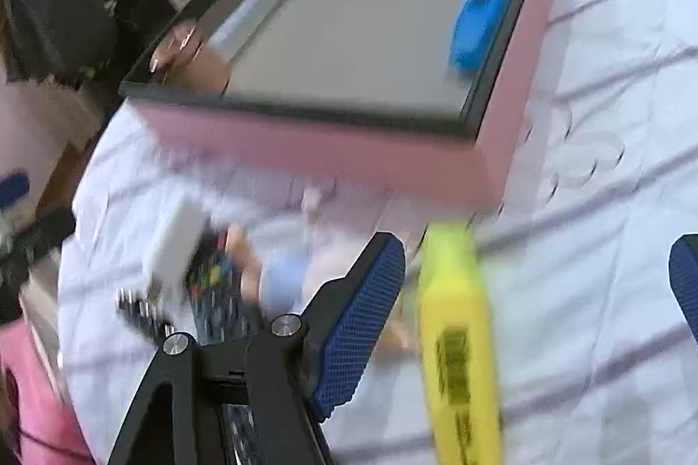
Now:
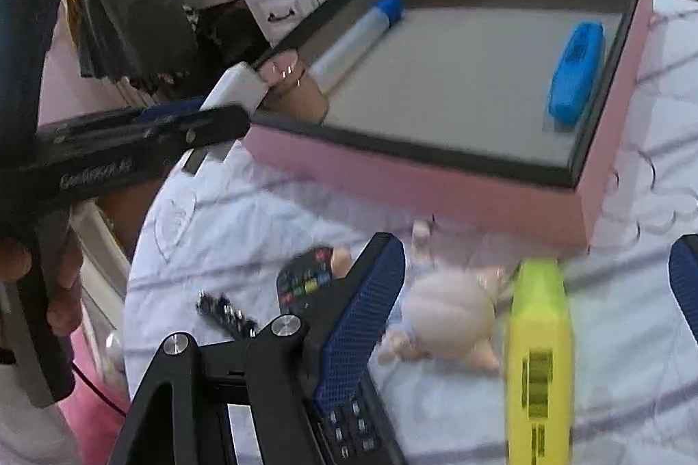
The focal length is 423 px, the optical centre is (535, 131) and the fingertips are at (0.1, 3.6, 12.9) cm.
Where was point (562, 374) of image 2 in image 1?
[481, 353]
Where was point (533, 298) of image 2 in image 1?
[442, 269]
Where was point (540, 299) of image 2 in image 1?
[449, 269]
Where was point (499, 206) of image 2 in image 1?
[401, 166]
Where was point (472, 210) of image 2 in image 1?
[374, 173]
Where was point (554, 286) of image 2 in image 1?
[464, 255]
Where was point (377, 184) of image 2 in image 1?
[278, 154]
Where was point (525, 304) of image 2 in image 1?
[434, 276]
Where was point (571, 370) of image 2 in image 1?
[491, 347]
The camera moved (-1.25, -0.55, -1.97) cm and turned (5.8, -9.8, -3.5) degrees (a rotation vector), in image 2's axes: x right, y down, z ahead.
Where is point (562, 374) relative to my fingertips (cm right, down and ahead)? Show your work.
Match in image 1: (481, 353)
Lens distortion: too large to triangulate
Depth by eye ≈ 14.5 cm
Right of the camera ≈ 1.0 cm
Down from the camera ≈ 9.5 cm
From the fingertips = (right, down, depth) - fingertips = (1.0, 9.5, 14.5) - (0.1, 3.6, 12.9) = (0.9, 5.9, 1.6) cm
Would closing now pinch that exact spot? no
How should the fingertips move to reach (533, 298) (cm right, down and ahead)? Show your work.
Match in image 1: (442, 269)
Lens distortion: too large to triangulate
Depth by eye ≈ 17.0 cm
Right of the camera ≈ -0.1 cm
Down from the camera ≈ 7.1 cm
From the fingertips = (right, down, depth) - fingertips = (-0.1, 7.1, 17.0) - (0.1, 3.6, 12.9) = (-0.2, 3.5, 4.1) cm
Would closing now pinch that exact spot? no
